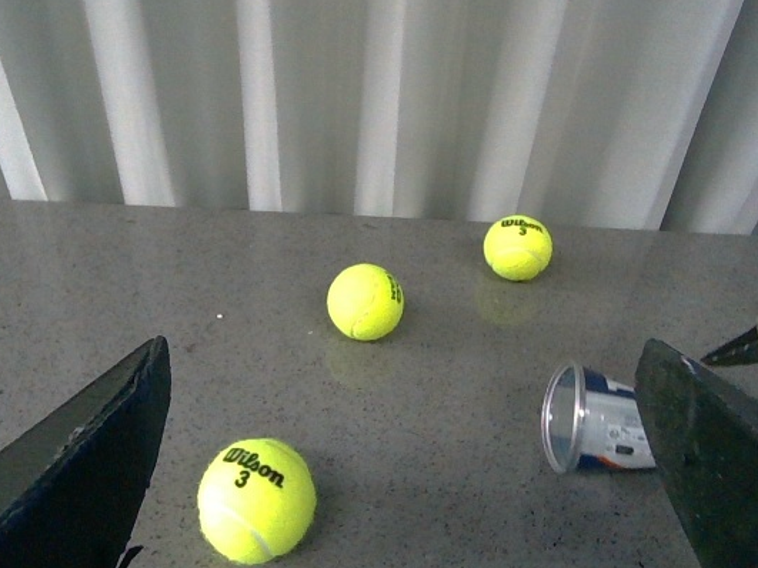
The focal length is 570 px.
The Wilson ball at pixel (256, 491) - right of the hand or not?
no
How far must you still advance to be level with the Wilson ball at pixel (256, 491)?
Along the gripper's pointing direction, the Wilson ball at pixel (256, 491) lies ahead of the fingertips by 12 cm.
